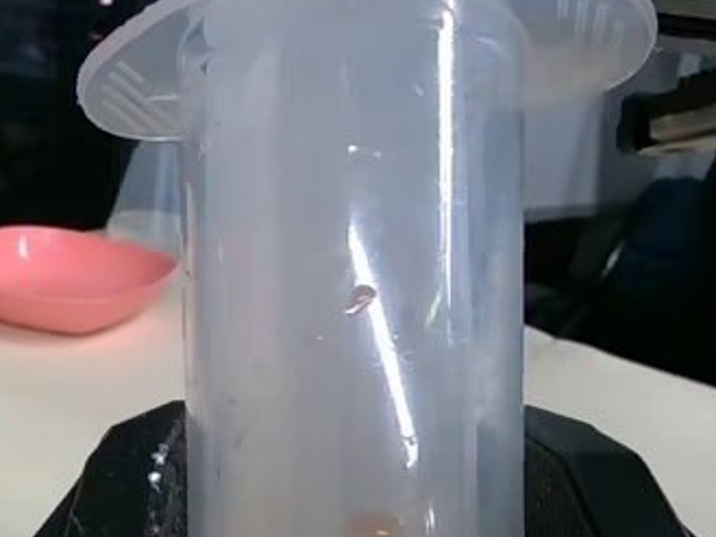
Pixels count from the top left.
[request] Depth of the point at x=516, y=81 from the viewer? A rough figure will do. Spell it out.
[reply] Eighty-nine millimetres
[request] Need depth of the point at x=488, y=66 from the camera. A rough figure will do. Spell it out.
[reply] Eighty-five millimetres
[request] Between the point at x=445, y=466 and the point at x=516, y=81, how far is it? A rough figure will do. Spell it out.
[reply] Thirty-nine millimetres
